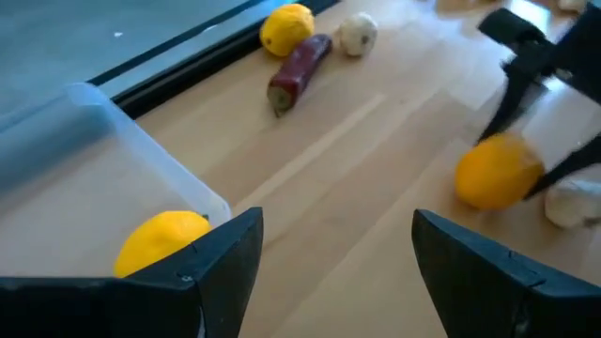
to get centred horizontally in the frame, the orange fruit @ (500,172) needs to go left.
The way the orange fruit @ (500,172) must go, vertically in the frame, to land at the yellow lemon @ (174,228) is down.
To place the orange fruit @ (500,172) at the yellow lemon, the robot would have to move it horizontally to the left in the image.
